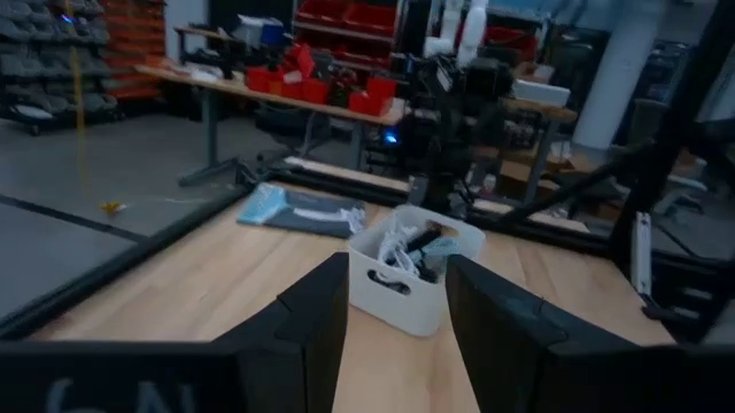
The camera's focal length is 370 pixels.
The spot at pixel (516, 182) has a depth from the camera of 342.2cm.
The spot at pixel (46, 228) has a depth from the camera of 212.3cm.
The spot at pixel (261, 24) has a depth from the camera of 481.0cm.
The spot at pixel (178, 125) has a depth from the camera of 445.5cm.
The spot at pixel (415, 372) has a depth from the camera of 39.8cm.
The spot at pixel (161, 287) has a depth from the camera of 45.2cm.
